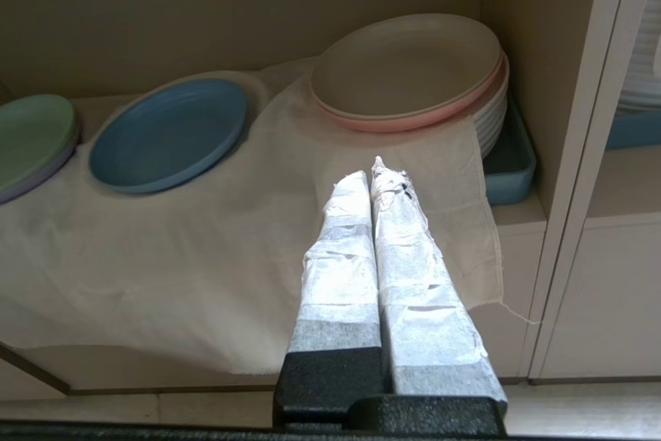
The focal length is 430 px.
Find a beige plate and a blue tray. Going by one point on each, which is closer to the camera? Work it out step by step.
Beige plate: at (406, 66), depth ≈ 47.8 cm
Blue tray: at (511, 163), depth ≈ 41.1 cm
Compare the depths: 41.1 < 47.8
Closer to the camera: blue tray
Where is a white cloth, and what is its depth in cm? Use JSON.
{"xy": [175, 255], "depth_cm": 45.9}
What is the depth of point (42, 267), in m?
0.487
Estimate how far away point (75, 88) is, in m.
0.721
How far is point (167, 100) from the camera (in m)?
0.564
